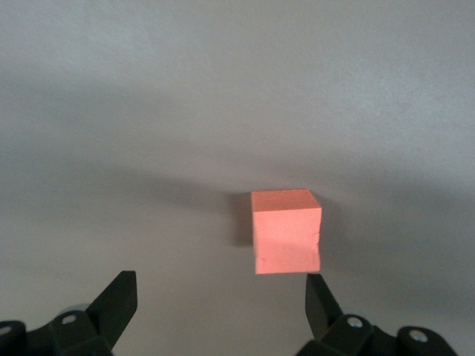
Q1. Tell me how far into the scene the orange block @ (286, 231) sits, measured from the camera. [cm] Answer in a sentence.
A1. The range from the camera to the orange block @ (286, 231) is 24.2 cm.

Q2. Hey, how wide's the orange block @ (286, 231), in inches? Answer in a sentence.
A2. The width across the orange block @ (286, 231) works out to 2.2 in.

